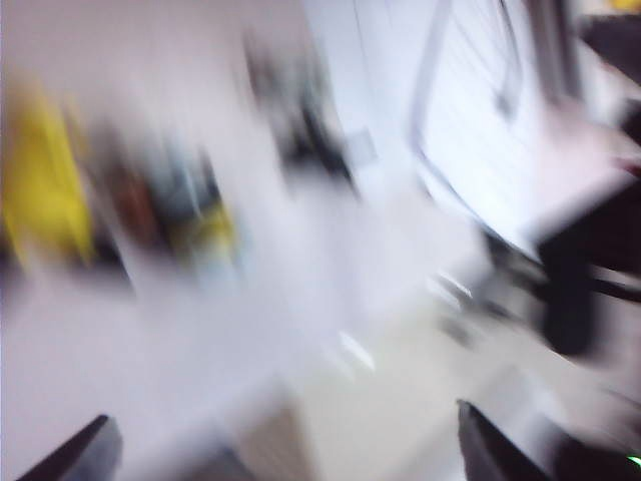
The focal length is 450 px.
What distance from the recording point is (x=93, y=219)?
198mm

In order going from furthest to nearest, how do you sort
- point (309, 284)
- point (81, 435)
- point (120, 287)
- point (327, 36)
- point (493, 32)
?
point (493, 32) → point (327, 36) → point (309, 284) → point (120, 287) → point (81, 435)

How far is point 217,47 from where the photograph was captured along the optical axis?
247mm

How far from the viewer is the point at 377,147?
13.38 inches

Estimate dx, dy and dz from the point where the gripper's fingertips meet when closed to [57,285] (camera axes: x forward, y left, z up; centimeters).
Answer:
(9.3, 10.2, 2.0)

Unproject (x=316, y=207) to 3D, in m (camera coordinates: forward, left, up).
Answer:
(0.292, 0.008, 0.022)

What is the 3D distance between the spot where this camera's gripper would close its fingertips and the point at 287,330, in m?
0.175

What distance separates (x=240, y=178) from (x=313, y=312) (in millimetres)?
94

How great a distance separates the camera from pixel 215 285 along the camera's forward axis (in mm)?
238

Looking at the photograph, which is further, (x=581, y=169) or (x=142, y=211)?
(x=581, y=169)

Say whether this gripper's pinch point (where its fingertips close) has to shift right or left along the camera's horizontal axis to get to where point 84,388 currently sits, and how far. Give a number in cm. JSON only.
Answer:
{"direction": "left", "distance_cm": 9.3}

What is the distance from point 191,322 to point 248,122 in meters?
0.115

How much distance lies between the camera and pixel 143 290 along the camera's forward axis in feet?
0.696

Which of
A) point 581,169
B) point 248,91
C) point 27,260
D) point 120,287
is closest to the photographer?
point 27,260

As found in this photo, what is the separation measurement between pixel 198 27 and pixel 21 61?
0.089m

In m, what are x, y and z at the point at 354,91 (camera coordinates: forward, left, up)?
(0.325, -0.018, 0.107)

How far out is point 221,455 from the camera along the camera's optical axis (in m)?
0.233

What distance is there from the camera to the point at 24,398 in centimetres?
17.7

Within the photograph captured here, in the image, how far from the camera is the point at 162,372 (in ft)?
0.706

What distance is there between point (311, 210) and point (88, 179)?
131mm

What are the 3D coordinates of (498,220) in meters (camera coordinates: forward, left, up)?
(0.468, -0.174, 0.021)

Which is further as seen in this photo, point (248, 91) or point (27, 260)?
point (248, 91)

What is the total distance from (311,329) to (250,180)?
98 mm

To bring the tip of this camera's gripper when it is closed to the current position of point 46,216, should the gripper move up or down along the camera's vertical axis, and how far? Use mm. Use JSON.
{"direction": "up", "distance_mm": 48}

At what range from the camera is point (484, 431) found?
84 millimetres

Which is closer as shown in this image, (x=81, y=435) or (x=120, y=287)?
(x=81, y=435)

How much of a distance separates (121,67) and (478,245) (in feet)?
1.109
